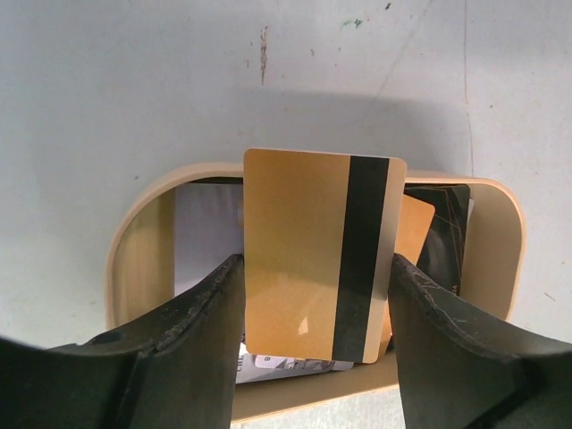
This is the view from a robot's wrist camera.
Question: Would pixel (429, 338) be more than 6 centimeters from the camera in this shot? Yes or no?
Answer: yes

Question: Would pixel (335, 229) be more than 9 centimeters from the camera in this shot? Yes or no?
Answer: yes

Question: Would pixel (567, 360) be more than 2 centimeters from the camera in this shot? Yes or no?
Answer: yes

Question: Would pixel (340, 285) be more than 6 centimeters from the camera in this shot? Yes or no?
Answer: yes

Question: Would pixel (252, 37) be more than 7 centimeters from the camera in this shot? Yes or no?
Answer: yes

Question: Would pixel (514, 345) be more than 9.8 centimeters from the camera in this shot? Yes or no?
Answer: no

